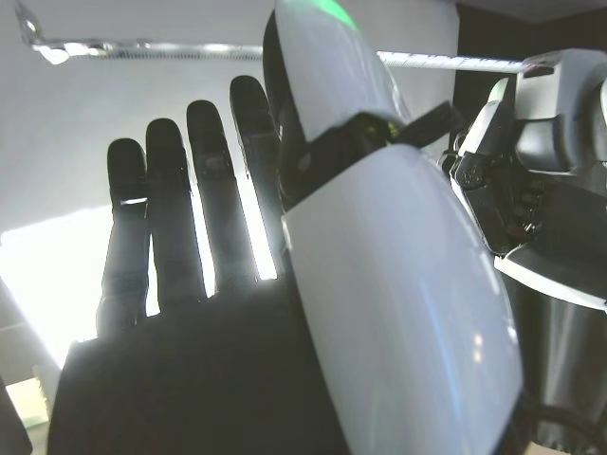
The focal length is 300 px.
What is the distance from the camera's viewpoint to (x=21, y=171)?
25.9cm
